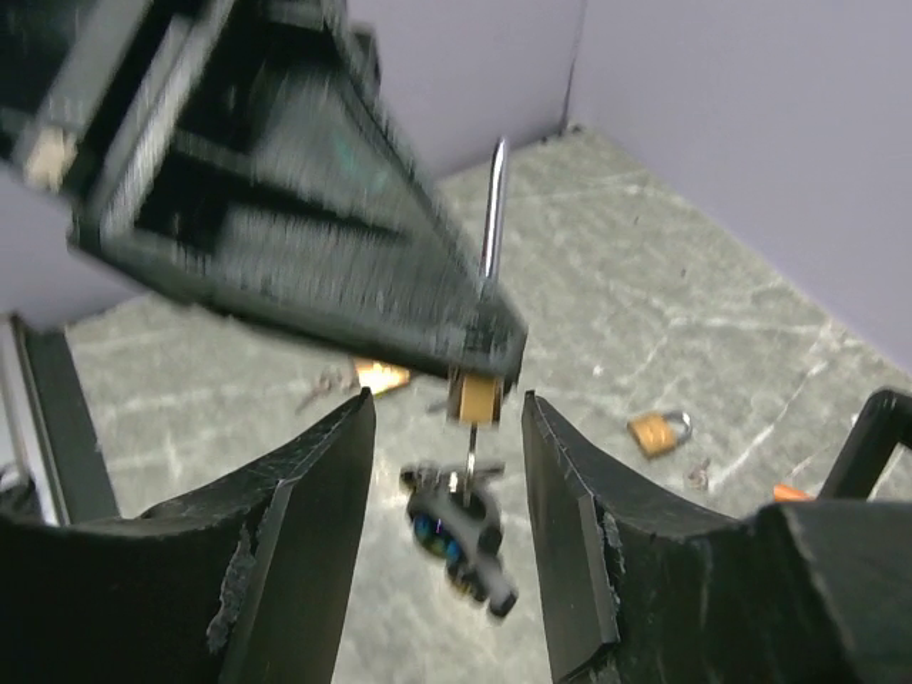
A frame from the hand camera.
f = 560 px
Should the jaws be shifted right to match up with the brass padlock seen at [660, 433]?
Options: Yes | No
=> Yes
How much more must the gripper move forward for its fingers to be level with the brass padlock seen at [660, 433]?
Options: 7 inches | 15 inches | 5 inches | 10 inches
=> 7 inches
